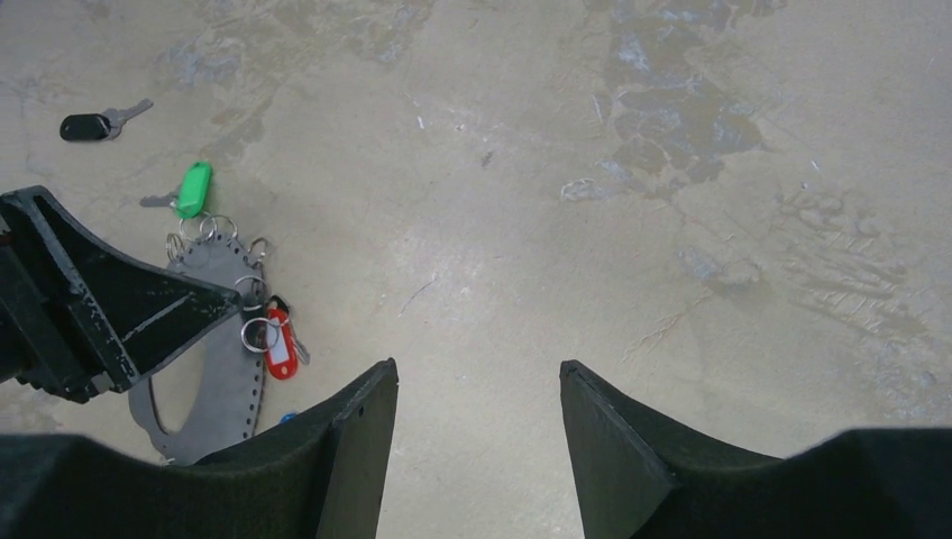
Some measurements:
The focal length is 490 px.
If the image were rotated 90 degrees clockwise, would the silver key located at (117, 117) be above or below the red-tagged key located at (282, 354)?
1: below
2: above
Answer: 2: above
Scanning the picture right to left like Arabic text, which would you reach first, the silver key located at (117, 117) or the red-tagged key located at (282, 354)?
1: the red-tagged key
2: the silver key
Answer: 1: the red-tagged key
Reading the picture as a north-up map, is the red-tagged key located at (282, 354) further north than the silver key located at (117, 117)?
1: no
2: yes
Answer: 1: no
